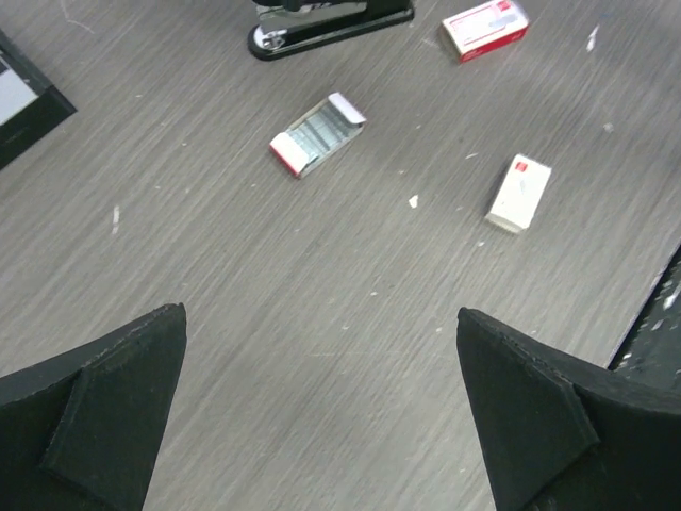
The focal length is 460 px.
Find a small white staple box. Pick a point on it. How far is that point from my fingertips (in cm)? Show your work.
Where the fingertips would meet: pixel (319, 313), depth ≈ 14.9 cm
Small white staple box: pixel (517, 201), depth ≈ 35.7 cm
Forward = object depth - fingertip depth = 35.7 - 14.9 = 20.8 cm
Right of the fingertips ≈ 15.1 cm
Down from the fingertips ≈ -6.2 cm
Distance = sqrt(forward^2 + right^2 + down^2) = sqrt(20.8^2 + 15.1^2 + (-6.2)^2) = 26.4 cm
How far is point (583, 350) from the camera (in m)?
0.35
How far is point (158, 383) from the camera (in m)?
0.12
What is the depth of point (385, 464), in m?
0.33
